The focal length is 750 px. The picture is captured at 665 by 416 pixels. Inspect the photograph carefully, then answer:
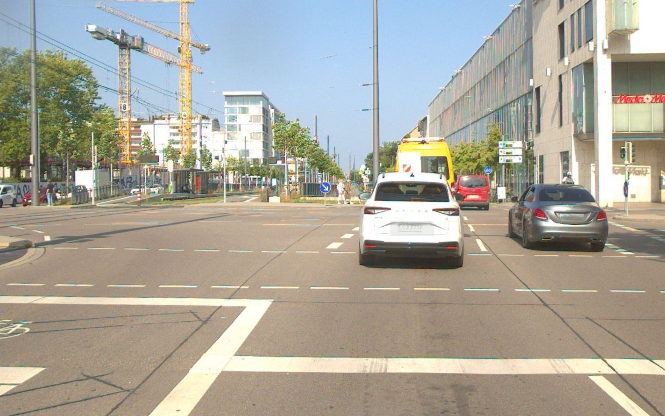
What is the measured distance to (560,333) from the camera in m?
7.57

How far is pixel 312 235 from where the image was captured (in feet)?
66.0

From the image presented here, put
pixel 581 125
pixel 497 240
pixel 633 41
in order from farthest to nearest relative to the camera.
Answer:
pixel 581 125, pixel 633 41, pixel 497 240

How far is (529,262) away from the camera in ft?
45.3

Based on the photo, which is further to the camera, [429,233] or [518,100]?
[518,100]

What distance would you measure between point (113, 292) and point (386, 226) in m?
4.29

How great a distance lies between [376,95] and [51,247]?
3410 cm

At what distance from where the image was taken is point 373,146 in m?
48.3

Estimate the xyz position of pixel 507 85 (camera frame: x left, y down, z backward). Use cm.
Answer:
(-1782, -1189, -7543)

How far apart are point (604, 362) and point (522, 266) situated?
7.13 meters

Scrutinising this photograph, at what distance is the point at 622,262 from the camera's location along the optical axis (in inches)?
551

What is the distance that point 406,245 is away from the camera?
12028 millimetres

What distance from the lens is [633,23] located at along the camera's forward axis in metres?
46.1

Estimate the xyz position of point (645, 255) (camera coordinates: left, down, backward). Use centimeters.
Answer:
(-648, 94, -1528)

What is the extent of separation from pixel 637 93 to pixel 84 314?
155ft

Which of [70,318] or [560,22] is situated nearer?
[70,318]

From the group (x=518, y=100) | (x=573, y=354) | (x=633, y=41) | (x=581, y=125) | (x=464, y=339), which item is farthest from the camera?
(x=518, y=100)

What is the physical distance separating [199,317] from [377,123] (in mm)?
40425

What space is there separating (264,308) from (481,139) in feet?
188

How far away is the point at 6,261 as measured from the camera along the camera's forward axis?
13.6 m

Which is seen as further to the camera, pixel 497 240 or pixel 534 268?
pixel 497 240

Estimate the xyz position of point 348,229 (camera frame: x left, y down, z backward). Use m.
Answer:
(-0.49, 0.61, -22.82)

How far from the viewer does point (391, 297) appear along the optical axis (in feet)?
32.4
